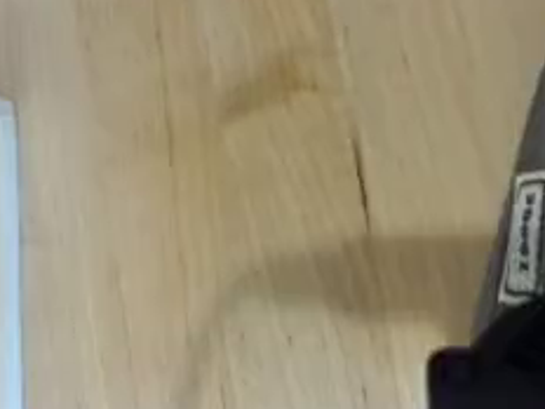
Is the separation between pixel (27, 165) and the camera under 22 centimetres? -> No
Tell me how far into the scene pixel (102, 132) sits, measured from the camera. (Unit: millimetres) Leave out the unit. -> 329
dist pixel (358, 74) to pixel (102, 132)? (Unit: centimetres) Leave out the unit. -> 9.7
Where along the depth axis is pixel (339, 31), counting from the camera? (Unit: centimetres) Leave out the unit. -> 30.5
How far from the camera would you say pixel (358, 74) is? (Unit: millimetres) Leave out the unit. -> 301
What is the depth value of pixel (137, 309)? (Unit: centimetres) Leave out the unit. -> 31.3
